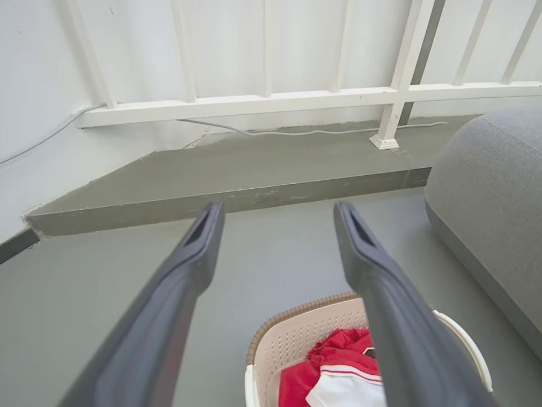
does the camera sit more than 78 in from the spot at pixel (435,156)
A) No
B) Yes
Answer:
A
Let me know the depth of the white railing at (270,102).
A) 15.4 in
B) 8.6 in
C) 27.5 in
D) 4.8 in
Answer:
C
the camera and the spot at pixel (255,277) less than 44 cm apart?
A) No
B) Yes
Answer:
A
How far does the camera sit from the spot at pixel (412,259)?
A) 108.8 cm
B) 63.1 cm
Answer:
B
